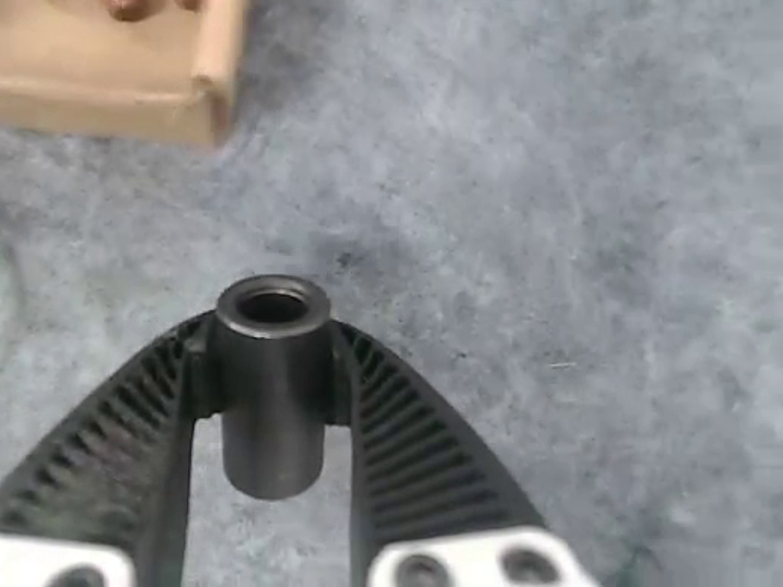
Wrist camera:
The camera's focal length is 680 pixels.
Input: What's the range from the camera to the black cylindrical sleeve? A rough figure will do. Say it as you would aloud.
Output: Eleven centimetres
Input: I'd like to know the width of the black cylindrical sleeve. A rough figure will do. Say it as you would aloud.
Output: Two centimetres
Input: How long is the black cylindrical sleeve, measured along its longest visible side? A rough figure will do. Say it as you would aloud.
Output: Four centimetres
